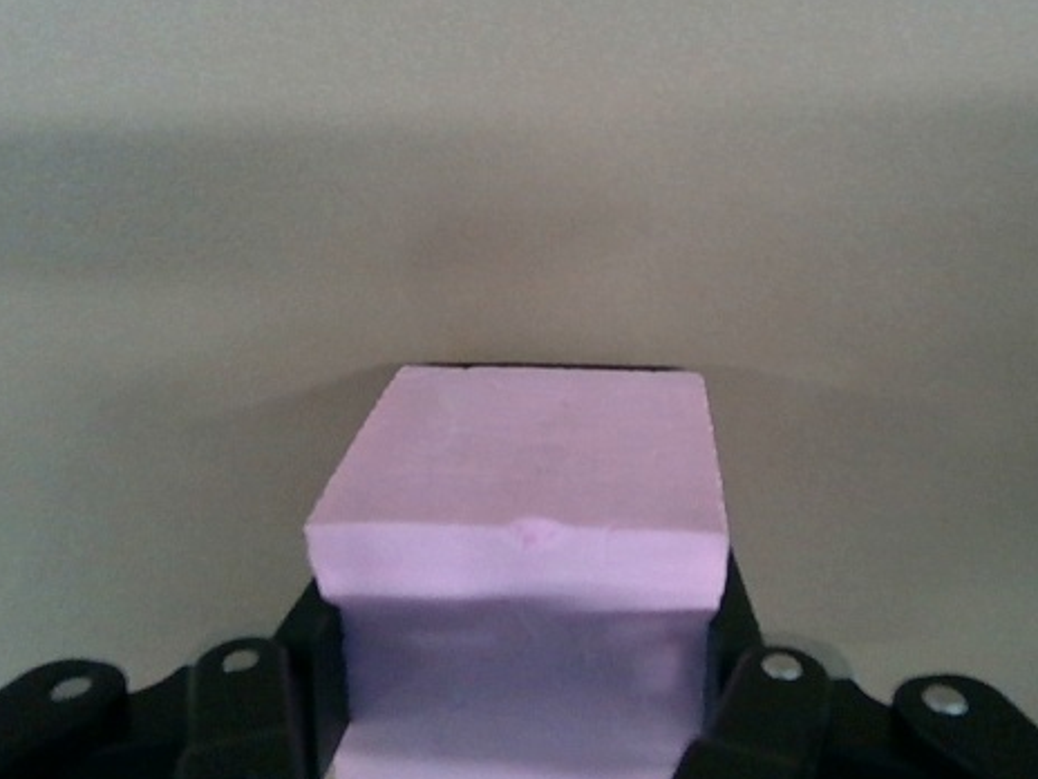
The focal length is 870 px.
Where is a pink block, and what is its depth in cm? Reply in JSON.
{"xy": [515, 529], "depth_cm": 11.8}
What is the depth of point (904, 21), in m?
0.158
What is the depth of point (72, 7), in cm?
15.7
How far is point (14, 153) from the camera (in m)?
0.166
